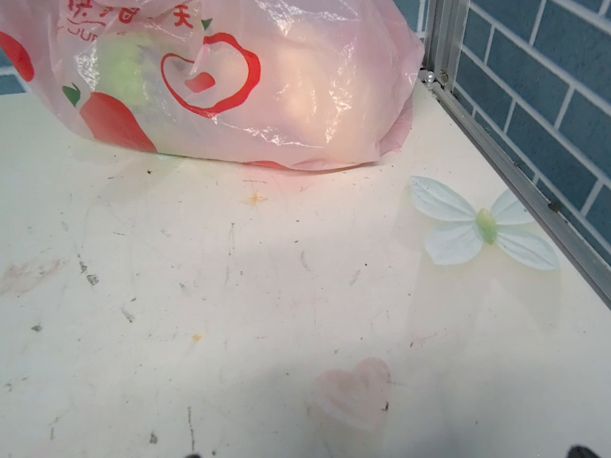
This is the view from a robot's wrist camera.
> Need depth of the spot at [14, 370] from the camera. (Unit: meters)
0.200 m.
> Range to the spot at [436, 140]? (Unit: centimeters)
30.6 cm.
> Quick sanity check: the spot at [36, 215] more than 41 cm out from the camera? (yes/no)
No.
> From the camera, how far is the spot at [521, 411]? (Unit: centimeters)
15.0 cm.
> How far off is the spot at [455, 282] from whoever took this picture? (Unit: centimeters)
20.5 cm.
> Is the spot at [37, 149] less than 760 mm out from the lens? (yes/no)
Yes.
